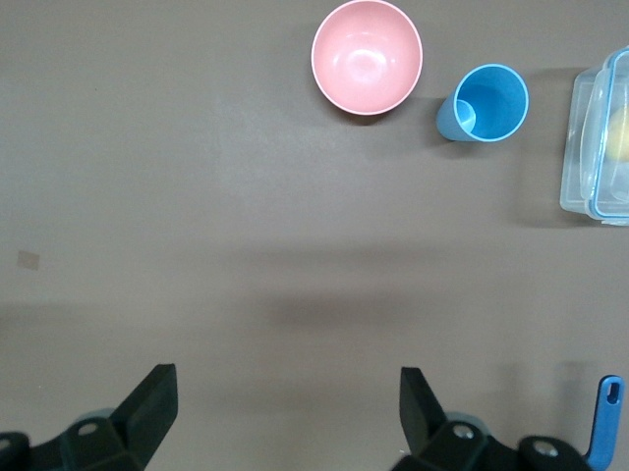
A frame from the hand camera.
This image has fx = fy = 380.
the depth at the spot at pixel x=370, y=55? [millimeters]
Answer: 496 millimeters.
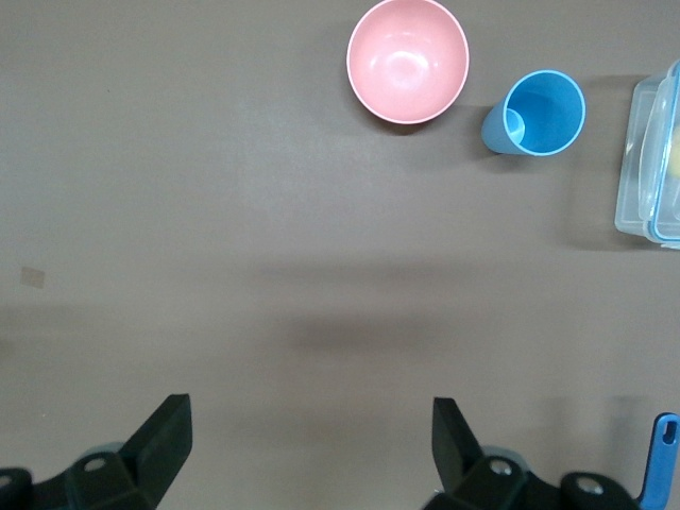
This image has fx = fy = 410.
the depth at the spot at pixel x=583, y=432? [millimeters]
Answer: 571 millimeters.
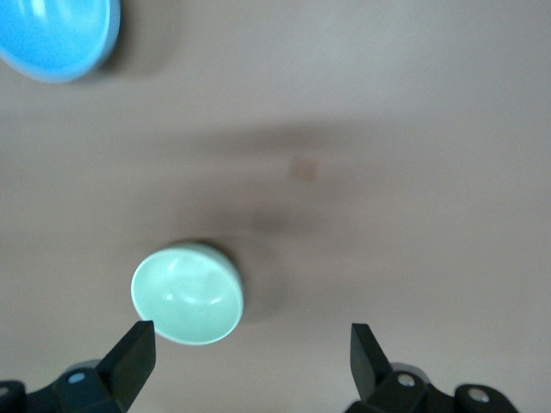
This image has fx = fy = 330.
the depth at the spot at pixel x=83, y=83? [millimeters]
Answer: 365 millimeters.
